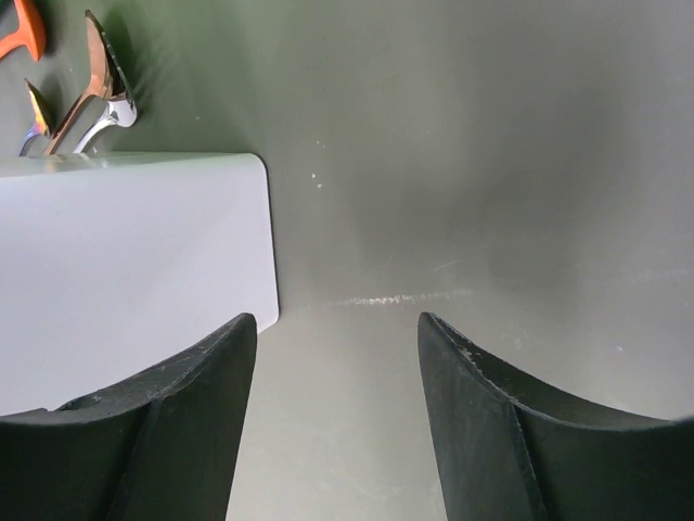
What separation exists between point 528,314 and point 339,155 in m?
0.099

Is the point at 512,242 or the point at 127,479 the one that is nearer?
the point at 127,479

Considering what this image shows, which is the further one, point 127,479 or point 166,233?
point 166,233

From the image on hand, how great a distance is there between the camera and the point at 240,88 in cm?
20.0

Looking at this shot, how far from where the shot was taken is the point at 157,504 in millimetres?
71

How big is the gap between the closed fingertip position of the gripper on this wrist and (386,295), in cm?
4.7

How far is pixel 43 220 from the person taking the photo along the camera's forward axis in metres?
0.127

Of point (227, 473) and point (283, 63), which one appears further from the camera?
point (283, 63)

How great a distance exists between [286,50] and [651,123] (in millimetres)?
138

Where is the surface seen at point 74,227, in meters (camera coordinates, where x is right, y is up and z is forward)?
(-0.087, 0.012, 0.134)

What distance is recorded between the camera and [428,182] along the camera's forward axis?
0.539 feet

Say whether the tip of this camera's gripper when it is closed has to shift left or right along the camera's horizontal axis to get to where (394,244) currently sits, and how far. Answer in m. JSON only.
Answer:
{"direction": "right", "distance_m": 0.024}

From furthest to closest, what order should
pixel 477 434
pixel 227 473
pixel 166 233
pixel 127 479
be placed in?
pixel 166 233 > pixel 227 473 > pixel 477 434 > pixel 127 479

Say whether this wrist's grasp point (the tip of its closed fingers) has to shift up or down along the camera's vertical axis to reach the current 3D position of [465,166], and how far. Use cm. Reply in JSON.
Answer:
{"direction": "up", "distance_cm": 5.6}

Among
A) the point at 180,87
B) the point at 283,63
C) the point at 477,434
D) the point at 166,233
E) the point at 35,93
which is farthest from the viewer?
the point at 35,93

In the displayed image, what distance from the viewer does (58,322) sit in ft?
0.439

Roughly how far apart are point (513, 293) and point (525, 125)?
0.060 m

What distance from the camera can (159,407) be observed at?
0.071 m

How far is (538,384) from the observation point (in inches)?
3.41

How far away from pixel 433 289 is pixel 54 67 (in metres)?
0.287

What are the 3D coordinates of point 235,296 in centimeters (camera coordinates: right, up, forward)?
(-5.1, -1.5, 19.7)

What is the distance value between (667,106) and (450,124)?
6.4 cm

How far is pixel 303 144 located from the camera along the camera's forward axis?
19.0 cm

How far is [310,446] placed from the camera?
250 millimetres

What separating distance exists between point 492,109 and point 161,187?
0.123 m

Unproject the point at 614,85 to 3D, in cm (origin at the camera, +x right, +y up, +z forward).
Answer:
(7.9, 5.3, 12.5)

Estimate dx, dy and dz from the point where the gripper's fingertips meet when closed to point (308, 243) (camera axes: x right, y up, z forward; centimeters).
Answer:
(-1.5, 3.0, 5.6)
